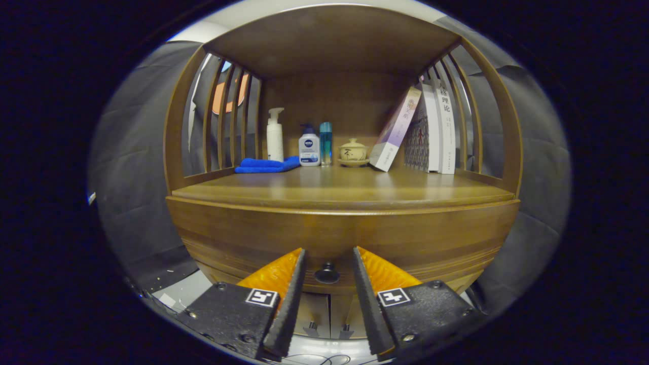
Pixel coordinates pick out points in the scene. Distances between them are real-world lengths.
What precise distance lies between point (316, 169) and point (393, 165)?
0.233 metres

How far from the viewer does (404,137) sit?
427 millimetres

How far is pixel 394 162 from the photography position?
1.495 feet

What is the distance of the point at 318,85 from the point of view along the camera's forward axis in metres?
0.422

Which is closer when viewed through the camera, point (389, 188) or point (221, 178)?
point (389, 188)

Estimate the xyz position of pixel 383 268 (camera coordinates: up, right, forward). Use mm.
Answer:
(-69, 38, 97)

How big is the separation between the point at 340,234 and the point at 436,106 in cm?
36.5

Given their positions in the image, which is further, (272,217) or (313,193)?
(313,193)

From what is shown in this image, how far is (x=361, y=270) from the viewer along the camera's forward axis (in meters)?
0.097

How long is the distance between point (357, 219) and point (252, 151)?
45.6 cm

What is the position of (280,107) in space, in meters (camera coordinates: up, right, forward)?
(0.285, -0.157, 0.455)

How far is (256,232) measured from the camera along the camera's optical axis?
140 millimetres

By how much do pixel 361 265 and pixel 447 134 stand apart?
34.7 centimetres

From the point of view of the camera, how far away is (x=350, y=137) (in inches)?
18.17

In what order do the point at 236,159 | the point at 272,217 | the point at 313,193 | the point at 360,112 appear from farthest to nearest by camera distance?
the point at 360,112, the point at 236,159, the point at 313,193, the point at 272,217

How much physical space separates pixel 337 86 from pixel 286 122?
0.212 m

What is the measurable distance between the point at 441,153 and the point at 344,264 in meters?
0.321

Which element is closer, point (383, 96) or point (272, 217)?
point (272, 217)

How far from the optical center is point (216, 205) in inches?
5.53

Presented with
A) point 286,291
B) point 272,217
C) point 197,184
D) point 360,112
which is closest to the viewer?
point 286,291

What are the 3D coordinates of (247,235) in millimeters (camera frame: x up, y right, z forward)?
(-60, -82, 143)

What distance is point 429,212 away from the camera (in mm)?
119

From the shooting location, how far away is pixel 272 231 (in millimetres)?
138
